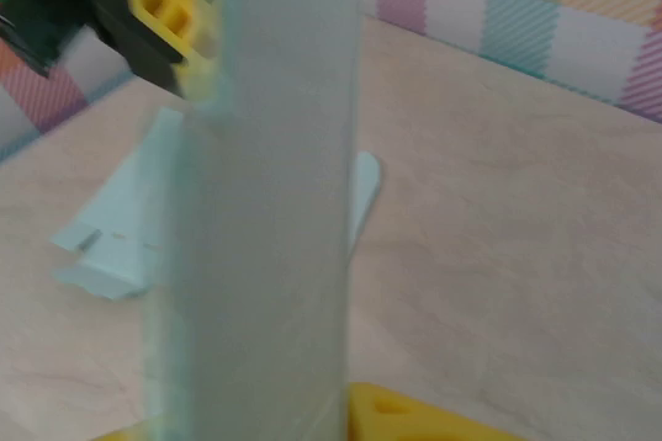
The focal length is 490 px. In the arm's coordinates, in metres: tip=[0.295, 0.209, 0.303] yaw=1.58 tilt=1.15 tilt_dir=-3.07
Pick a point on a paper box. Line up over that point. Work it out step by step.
Paper box: at (264, 238)
Going straight down, the gripper lands at: (302, 408)
Error right in the picture ≈ 0.003 m
Error up in the picture ≈ 0.004 m
Picture right, in the arm's axes = (cos(yaw), sin(yaw)) = (cos(1.58), sin(1.58)) = (-0.009, 1.000)
Picture up, in the arm's axes = (-sin(yaw), cos(yaw)) = (-1.000, -0.009)
Move = error right × picture right + error up × picture up = 0.003 × (-0.009, 1.000) + 0.004 × (-1.000, -0.009) = (-0.004, 0.003) m
Target = tip + move = (0.295, 0.209) + (-0.004, 0.003) = (0.291, 0.212) m
Length of the move = √((-0.004)² + 0.003²) = 0.005 m
Lined up already (within 0.02 m)? 0.005 < 0.02, so yes
